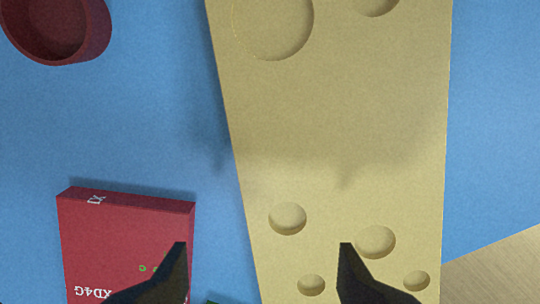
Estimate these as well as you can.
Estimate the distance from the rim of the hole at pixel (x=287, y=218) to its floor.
0.5 centimeters
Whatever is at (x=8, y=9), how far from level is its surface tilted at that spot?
87°
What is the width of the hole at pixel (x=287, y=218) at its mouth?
2.2 centimeters
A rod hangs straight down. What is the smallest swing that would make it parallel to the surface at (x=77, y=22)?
90°
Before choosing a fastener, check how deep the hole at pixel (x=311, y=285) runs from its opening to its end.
0.6 centimeters
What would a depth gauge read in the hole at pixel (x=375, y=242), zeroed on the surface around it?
0.5 centimeters
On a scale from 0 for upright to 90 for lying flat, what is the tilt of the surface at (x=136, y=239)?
90°
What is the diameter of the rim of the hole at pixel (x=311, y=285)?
1.8 centimeters
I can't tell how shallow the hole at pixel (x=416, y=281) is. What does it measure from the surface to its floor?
0.5 centimeters
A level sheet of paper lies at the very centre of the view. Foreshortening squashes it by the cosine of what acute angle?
19°
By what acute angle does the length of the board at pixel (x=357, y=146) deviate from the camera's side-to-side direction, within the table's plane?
82°
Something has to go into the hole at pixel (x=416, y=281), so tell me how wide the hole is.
1.6 centimeters
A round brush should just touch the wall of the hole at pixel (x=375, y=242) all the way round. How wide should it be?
2.3 centimeters
